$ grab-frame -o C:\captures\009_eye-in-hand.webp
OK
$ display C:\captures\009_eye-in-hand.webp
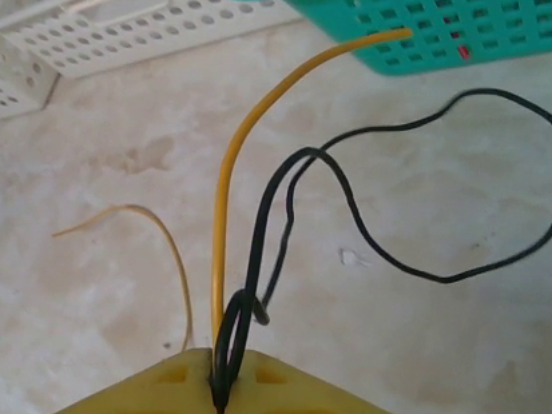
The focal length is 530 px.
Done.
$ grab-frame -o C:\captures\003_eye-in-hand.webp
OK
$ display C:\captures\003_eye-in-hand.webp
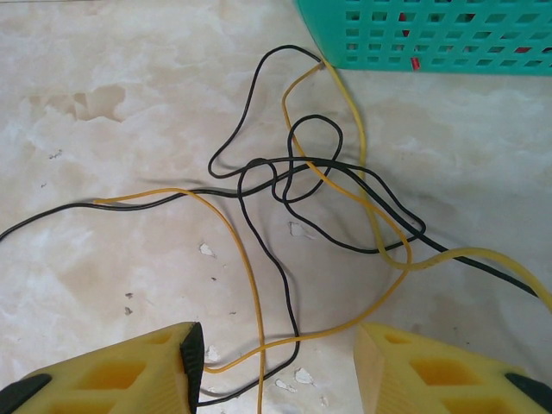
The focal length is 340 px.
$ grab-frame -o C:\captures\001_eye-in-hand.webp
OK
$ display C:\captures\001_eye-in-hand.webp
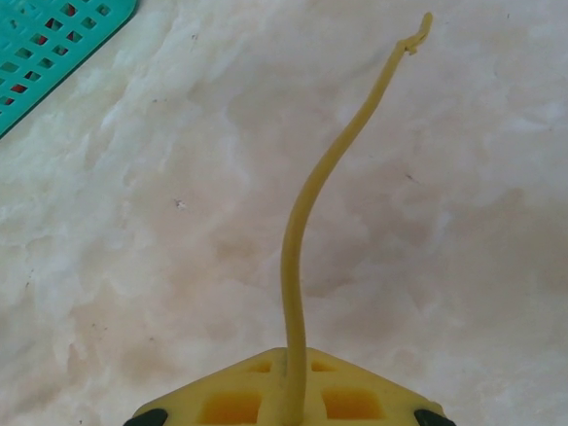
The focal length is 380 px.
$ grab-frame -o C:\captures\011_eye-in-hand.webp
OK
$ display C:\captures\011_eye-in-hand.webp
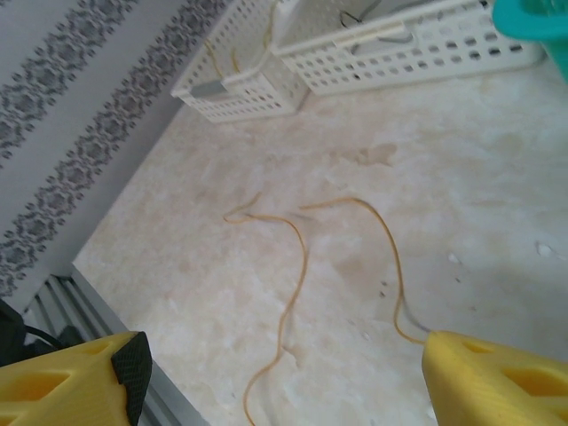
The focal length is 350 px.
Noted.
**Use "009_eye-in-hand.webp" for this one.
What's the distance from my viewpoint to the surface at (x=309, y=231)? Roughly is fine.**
0.26 m

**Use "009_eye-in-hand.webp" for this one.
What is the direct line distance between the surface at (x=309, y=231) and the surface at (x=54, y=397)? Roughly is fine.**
0.17 m

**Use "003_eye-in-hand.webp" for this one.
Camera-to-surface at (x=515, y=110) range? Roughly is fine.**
0.18 m

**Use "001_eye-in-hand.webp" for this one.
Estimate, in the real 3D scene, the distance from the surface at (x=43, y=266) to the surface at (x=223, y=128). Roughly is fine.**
0.13 m

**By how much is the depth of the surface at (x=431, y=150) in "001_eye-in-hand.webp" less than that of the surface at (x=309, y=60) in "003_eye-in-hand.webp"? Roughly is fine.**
0.05 m

